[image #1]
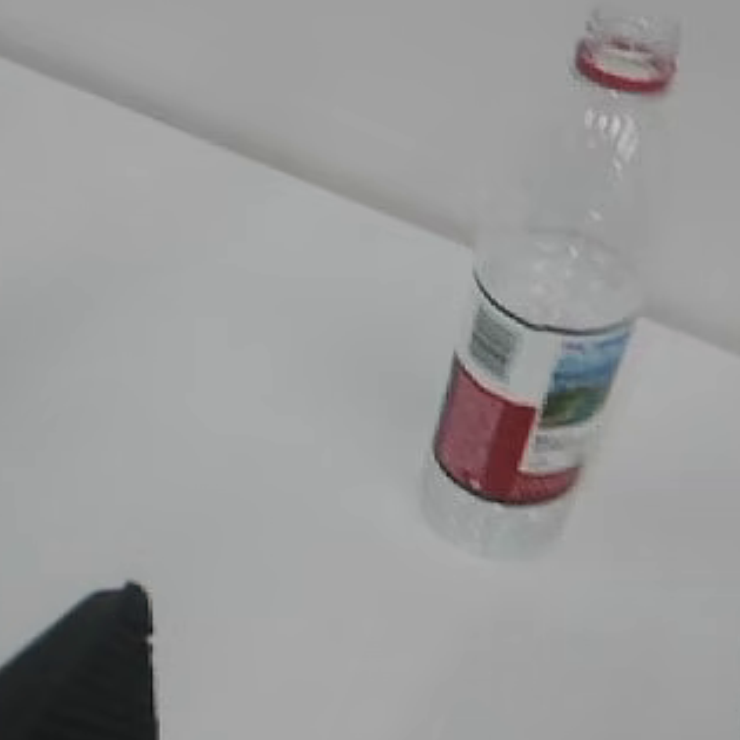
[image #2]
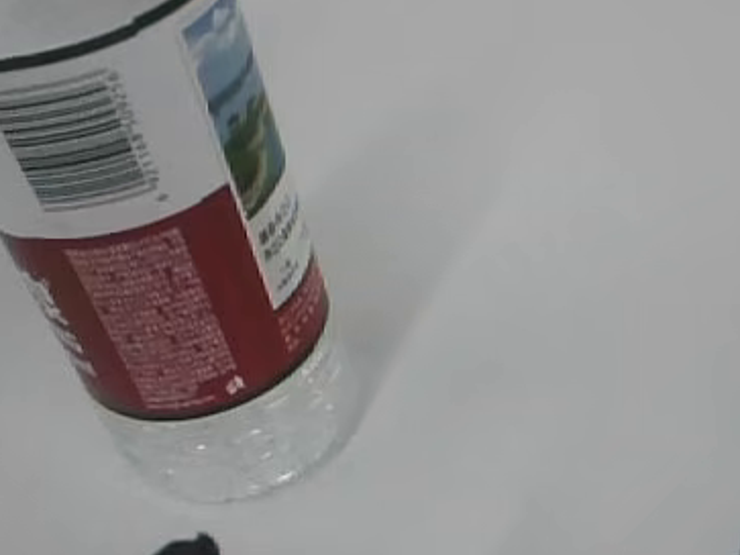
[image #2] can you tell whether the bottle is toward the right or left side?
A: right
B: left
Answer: B
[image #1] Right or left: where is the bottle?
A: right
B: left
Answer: A
